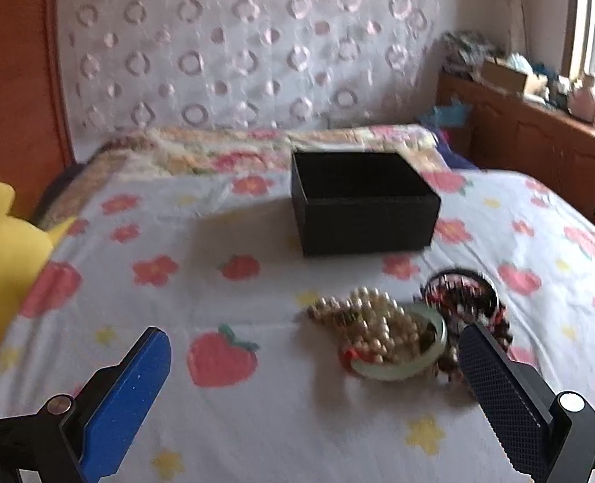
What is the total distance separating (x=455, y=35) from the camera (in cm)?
188.8

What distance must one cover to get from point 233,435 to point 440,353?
13.6 cm

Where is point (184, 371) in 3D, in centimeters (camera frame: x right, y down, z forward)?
(-7.6, 8.7, 22.0)

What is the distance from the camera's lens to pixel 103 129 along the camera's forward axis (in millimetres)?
1933

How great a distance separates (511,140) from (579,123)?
0.410 meters

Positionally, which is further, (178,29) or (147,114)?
(147,114)

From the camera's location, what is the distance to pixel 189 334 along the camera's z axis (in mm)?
248

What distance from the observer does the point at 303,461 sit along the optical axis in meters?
0.171

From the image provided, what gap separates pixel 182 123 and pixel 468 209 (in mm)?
1986

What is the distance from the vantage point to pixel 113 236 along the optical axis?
349mm

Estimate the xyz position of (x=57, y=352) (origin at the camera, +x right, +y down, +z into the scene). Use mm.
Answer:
(-184, 86, 218)

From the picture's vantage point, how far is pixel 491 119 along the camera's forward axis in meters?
1.676

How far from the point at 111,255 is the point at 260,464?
248 millimetres

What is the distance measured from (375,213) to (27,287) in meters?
0.572

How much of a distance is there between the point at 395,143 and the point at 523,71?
897 mm

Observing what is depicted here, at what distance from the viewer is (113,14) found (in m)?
1.558

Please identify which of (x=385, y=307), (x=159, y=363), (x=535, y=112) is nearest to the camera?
(x=159, y=363)

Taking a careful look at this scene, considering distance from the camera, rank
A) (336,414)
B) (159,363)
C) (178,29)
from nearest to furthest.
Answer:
(159,363) → (336,414) → (178,29)

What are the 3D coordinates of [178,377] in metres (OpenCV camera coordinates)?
(-0.079, 0.090, 0.216)

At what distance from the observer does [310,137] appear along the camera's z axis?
1.414m

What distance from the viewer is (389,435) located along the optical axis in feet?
0.601

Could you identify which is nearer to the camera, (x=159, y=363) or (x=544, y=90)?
(x=159, y=363)

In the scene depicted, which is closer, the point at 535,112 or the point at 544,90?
the point at 535,112
